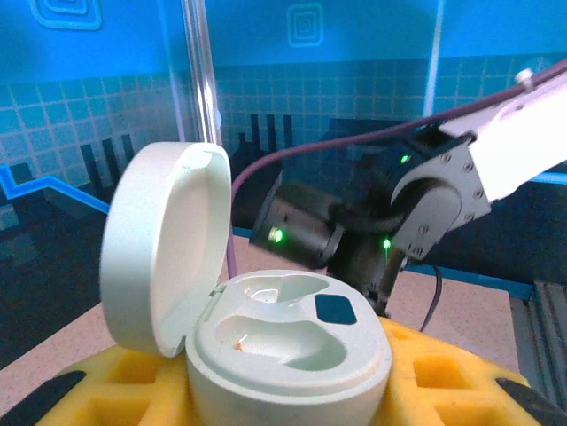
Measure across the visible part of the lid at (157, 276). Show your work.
Real size: about 3.5 cm
Endpoints: (143, 350), (184, 143)
Size in the image = sqrt((184 - 143)^2 + (350 - 143)^2) = 211 px
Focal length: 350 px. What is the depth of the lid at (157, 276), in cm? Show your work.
Depth = focal length * real size / size in the image = 350 * 3.5 / 211 = 5.8 cm
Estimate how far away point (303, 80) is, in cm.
71.2
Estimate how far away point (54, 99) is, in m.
0.543
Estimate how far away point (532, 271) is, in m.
0.647
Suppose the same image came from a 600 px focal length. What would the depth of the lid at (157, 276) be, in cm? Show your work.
Depth = focal length * real size / size in the image = 600 * 3.5 / 211 = 10.0 cm
